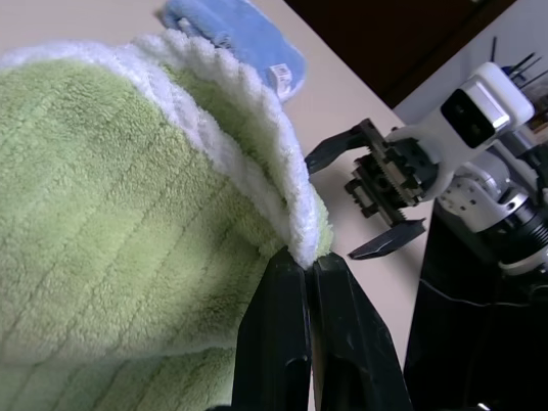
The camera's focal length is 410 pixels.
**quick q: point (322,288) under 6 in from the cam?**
Yes

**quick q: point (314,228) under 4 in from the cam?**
No

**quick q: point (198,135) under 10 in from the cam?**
Yes

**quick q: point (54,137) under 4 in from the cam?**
No

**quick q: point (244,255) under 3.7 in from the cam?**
No

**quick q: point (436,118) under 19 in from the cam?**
Yes

